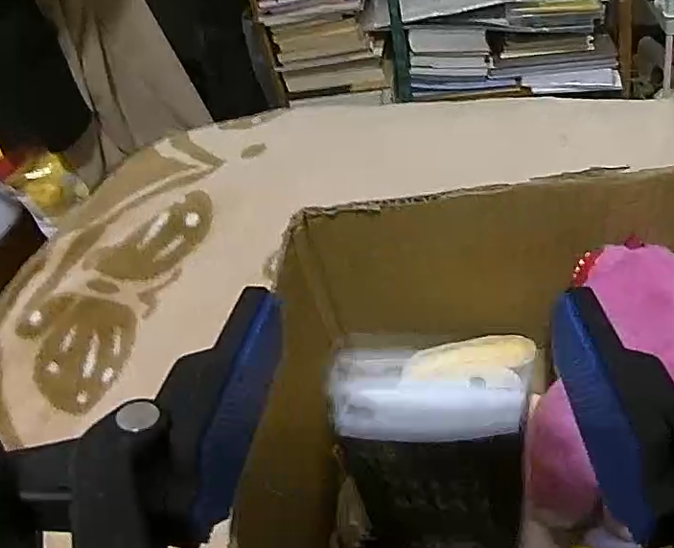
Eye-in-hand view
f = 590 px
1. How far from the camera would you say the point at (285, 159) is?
46.9 centimeters.
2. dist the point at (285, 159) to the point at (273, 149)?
2.2 centimeters.
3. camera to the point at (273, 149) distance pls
48.4 centimeters.
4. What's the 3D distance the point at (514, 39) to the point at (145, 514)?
111.4 centimeters.
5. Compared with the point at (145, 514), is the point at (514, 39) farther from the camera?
Yes.
